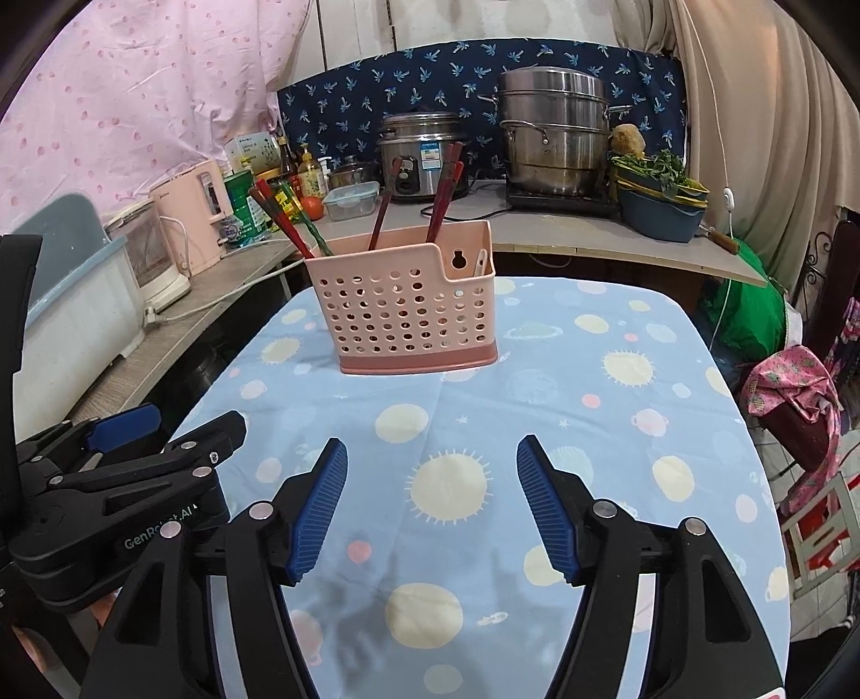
Does the pink basket at [407, 307] measure less than 4 inches from side to side? Answer yes or no.
no

Which is farther from the spot the photo was taken from, the light blue dotted cloth at [434, 591] or the pink basket at [407, 307]? Tell me briefly.
The pink basket, it's more distant.

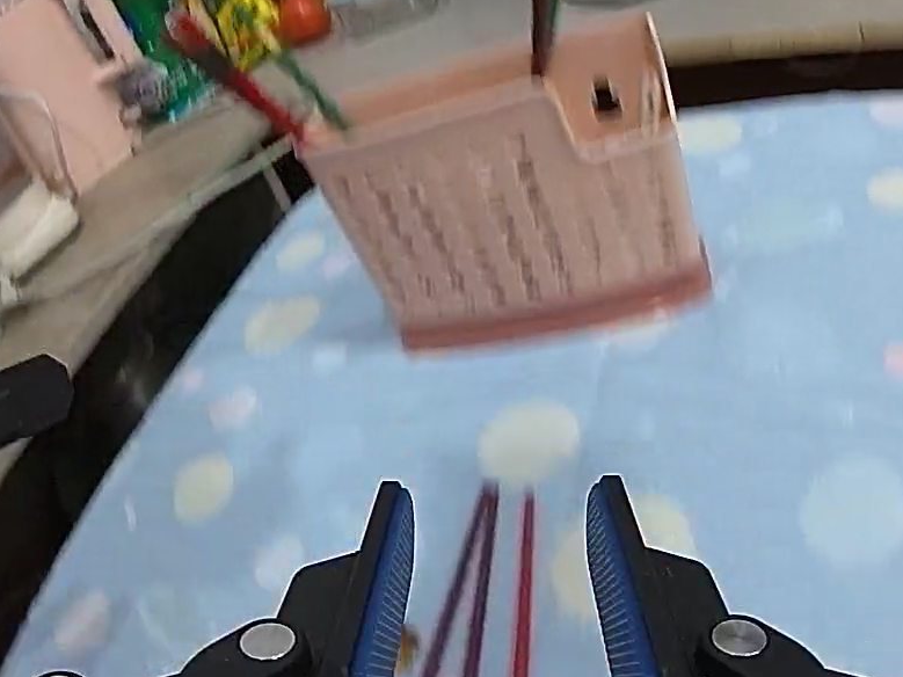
Does the pink utensil holder at [503, 204] measure less than 3.8 inches from side to side? Answer yes or no.
no

